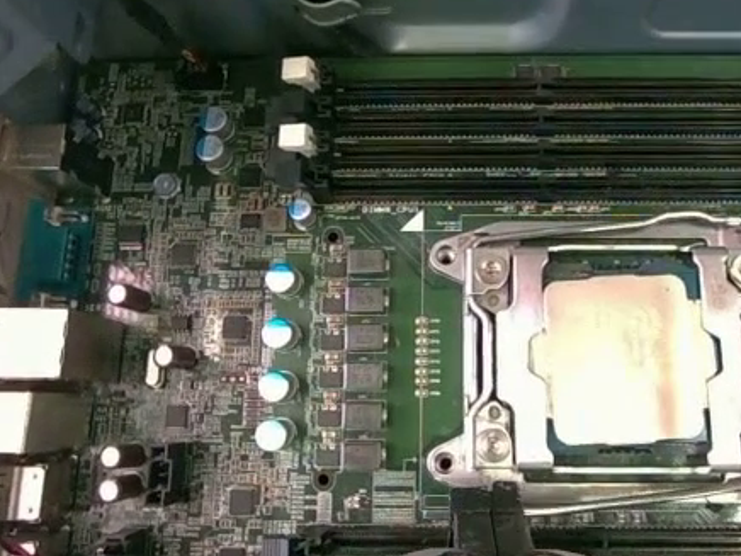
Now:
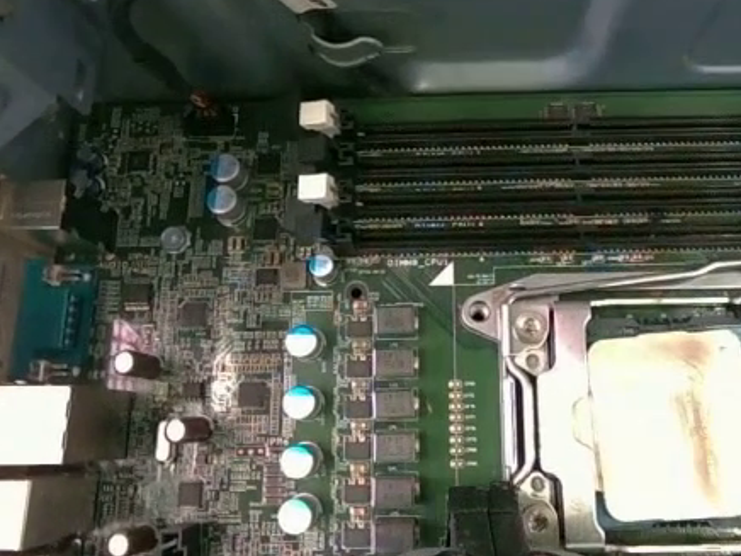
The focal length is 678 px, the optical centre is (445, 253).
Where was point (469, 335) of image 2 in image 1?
[436, 277]
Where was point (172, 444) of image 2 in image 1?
[161, 369]
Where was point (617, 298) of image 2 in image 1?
[574, 244]
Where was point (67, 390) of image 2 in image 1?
[64, 312]
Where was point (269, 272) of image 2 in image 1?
[253, 217]
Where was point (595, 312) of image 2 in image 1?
[553, 256]
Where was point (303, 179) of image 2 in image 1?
[283, 128]
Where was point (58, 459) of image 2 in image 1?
[56, 373]
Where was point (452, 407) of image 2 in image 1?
[419, 341]
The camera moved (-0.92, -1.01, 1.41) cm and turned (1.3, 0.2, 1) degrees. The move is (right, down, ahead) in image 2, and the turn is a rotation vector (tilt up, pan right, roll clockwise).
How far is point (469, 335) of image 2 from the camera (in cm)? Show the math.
In image 1: (436, 277)
Lens distortion: small
Without the rotation = (436, 277) rotated by (-1.3, -0.2, -1) degrees = (434, 293)
Parallax in y = 293 − 335 = -42 px
Pixels from centre = 293 − 253 = 40 px
Depth = (focal length × move down − pixels from centre × move ahead) / parallax = (678 × (-1.01) − 40 × 1.41) / (-42) = (-684.78 − 56.4) / (-42) = -741.18 / (-42) = 17.6 cm
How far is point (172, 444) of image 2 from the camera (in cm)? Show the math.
In image 1: (161, 369)
Lens distortion: small
Without the rotation = (161, 369) rotated by (-1.3, -0.2, -1) degrees = (159, 390)
Parallax in y = 390 − 444 = -54 px
Pixels from centre = 390 − 253 = 137 px
Depth = (focal length × move down − pixels from centre × move ahead) / parallax = (678 × (-1.01) − 137 × 1.41) / (-54) = (-684.78 − 193.17) / (-54) = -877.95 / (-54) = 16.3 cm
